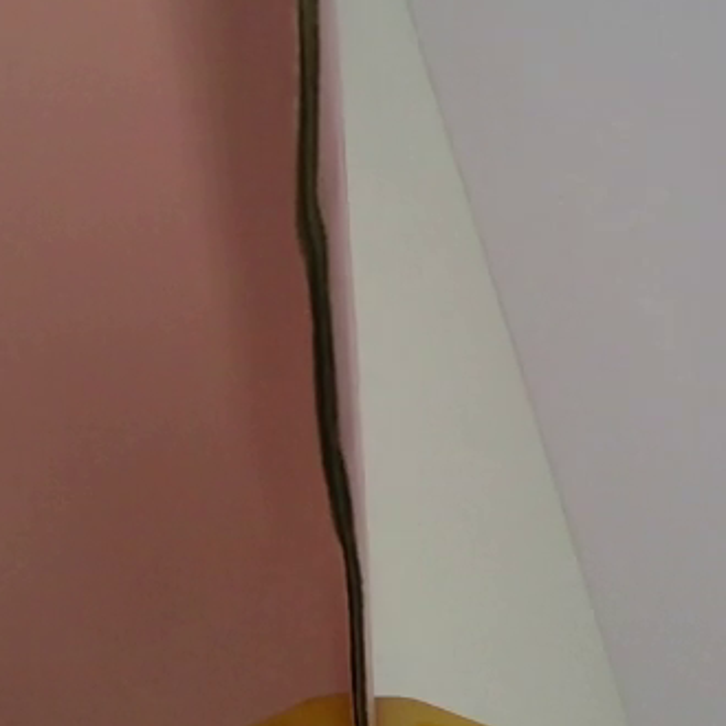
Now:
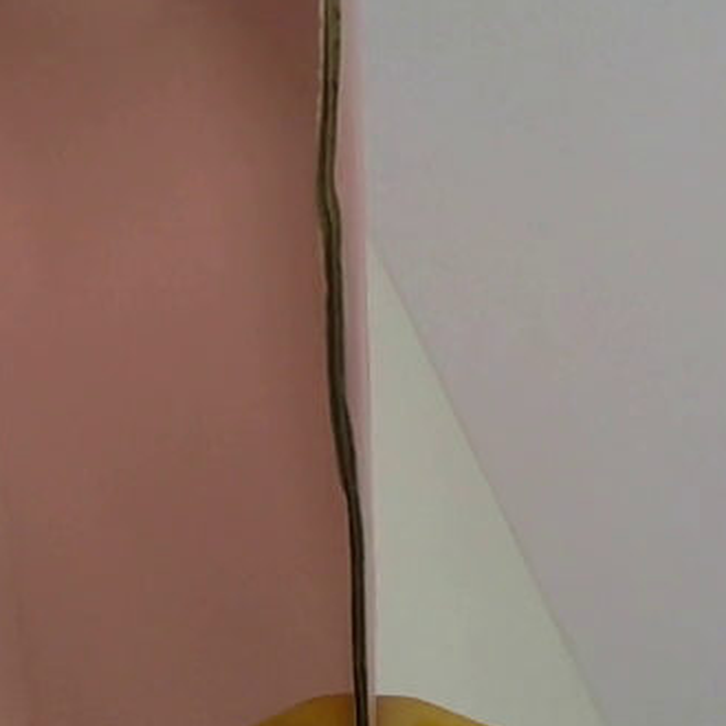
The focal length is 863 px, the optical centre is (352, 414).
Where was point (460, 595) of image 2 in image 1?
[511, 552]
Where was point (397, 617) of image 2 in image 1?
[454, 578]
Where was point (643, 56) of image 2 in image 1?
out of view
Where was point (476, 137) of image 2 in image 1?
[601, 29]
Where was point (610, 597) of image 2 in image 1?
[658, 565]
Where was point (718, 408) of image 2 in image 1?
out of view
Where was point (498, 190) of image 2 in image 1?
[616, 97]
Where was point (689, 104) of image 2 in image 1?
out of view
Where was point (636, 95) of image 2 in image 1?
out of view
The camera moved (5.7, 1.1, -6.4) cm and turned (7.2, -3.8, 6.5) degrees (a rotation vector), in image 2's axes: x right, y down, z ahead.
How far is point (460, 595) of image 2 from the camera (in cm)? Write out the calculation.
In image 1: (511, 552)
Lens distortion: small
Without the rotation = (511, 552) rotated by (-7.2, 3.8, -6.5) degrees = (598, 646)
Disparity in x = 598 - 460 = 138 px
Pixels from centre = 598 - 352 = 246 px
Depth = (focal length * move right - pixels from centre * move ahead) / disparity = (863 * 5.7 - 246 * (-6.4)) / 138 = (4919.1 - (-1574.4)) / 138 = 6493.5 / 138 = 47.1 cm
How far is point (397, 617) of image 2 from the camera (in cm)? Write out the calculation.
In image 1: (454, 578)
Lens distortion: small
Without the rotation = (454, 578) rotated by (-7.2, 3.8, -6.5) degrees = (542, 679)
Disparity in x = 542 - 397 = 145 px
Pixels from centre = 542 - 352 = 190 px
Depth = (focal length * move right - pixels from centre * move ahead) / disparity = (863 * 5.7 - 190 * (-6.4)) / 145 = (4919.1 - (-1216)) / 145 = 6135.1 / 145 = 42.3 cm
